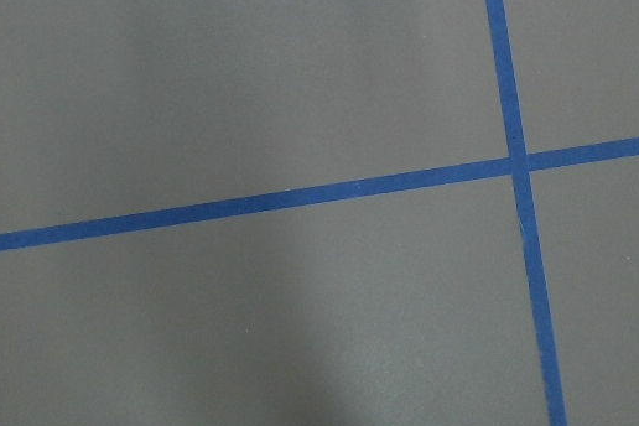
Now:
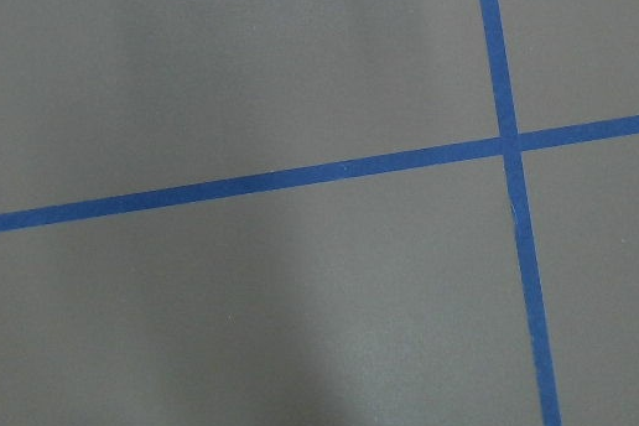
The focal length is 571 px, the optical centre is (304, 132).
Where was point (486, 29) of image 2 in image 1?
[495, 53]
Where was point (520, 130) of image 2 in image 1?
[529, 151]
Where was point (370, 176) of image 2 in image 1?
[383, 195]
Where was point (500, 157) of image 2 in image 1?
[509, 177]
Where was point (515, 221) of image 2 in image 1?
[524, 239]
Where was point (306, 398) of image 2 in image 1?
[320, 409]
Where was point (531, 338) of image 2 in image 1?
[539, 353]
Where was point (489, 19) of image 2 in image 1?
[498, 43]
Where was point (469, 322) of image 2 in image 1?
[479, 337]
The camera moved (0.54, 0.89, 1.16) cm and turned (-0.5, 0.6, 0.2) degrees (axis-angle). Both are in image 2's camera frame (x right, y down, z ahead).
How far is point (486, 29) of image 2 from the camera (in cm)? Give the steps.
Same point in image 1: (495, 53)
Lens distortion: small
Without the rotation = (495, 53) rotated by (0.5, -0.6, -0.2) degrees = (488, 48)
Disparity in y = 48 - 29 = 19 px
Pixels from centre = 48 - 132 = -84 px
Depth = (focal length * move down - pixels from centre * move ahead) / disparity = (571 * 0.89 - (-84) * 1.16) / 19 = (508.19 - (-97.44)) / 19 = 605.63 / 19 = 31.9 cm
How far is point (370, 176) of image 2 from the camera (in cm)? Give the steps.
Same point in image 1: (383, 195)
Lens distortion: small
Without the rotation = (383, 195) rotated by (0.5, -0.6, -0.2) degrees = (377, 190)
Disparity in y = 190 - 176 = 14 px
Pixels from centre = 190 - 132 = 58 px
Depth = (focal length * move down - pixels from centre * move ahead) / disparity = (571 * 0.89 - 58 * 1.16) / 14 = (508.19 - 67.28) / 14 = 440.91 / 14 = 31.5 cm
